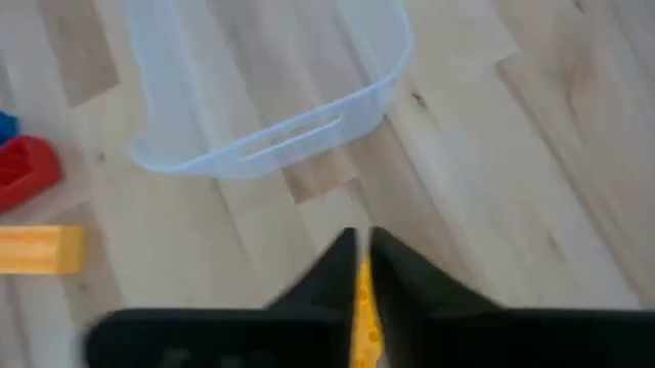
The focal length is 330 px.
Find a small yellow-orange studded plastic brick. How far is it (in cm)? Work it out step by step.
Location: (42, 249)
Edge pixels: (41, 226), (41, 274)
Size in pixels = 274 - 226 = 48 px
Physical size ~ 3.2 cm
Depth = focal length * physical size / size in pixels = 330 * 3.2 / 48 = 22.0 cm
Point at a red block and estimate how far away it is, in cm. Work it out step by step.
Location: (31, 168)
Edge pixels: (31, 137), (31, 197)
Size in pixels = 197 - 137 = 60 px
Physical size ~ 4.4 cm
Depth = focal length * physical size / size in pixels = 330 * 4.4 / 60 = 24.2 cm
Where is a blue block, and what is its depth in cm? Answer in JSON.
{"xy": [10, 129], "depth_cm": 25.2}
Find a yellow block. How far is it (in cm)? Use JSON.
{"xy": [366, 335], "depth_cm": 18.6}
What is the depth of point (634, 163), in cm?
19.0
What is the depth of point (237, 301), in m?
0.21
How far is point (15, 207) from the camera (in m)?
0.25
